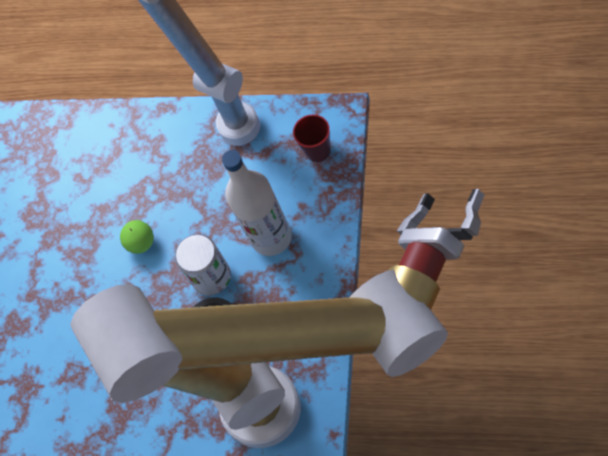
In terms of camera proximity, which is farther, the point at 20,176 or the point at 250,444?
the point at 20,176

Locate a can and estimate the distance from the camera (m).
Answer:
(202,264), 1.822 m

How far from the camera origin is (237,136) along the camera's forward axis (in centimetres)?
200.4

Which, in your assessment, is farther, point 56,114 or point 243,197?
point 56,114

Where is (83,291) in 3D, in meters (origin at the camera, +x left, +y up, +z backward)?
(0.402, -0.115, -1.967)

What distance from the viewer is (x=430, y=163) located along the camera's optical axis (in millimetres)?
2790

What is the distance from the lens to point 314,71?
2970 millimetres

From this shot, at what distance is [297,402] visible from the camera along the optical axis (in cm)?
177.7

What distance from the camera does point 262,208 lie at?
1.77 metres

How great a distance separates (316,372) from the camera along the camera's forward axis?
182.4cm

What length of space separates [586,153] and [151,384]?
66.10 inches

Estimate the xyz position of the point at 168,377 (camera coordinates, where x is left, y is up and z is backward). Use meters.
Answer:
(0.172, -0.190, -1.376)

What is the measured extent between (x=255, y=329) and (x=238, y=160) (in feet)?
1.21

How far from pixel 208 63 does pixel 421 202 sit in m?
0.45

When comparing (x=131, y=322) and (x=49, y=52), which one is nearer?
(x=131, y=322)

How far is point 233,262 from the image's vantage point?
1.94 meters

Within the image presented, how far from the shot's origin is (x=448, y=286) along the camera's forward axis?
2.64 meters

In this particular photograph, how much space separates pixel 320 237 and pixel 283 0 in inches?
52.83
